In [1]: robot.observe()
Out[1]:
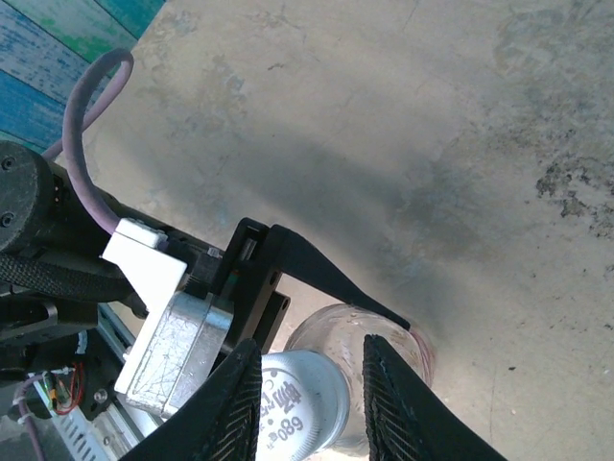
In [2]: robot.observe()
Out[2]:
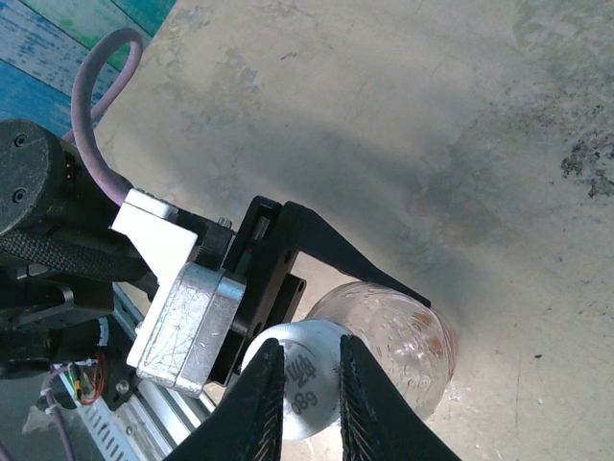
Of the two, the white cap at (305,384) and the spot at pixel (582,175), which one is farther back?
The spot at pixel (582,175).
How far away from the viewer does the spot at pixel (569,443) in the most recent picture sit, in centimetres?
27.4 centimetres.
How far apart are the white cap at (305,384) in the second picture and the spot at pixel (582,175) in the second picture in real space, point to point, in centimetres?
32.0 centimetres.
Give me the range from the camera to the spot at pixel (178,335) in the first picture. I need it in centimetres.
13.1 centimetres.
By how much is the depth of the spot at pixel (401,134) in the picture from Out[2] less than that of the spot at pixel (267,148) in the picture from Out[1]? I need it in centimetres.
6.3 centimetres.
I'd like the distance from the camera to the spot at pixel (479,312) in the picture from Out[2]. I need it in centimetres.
31.7 centimetres.
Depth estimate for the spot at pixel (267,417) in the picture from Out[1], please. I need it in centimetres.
10.6 centimetres.
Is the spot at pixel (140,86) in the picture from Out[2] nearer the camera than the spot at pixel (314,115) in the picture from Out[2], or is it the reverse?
The spot at pixel (314,115) in the picture from Out[2].
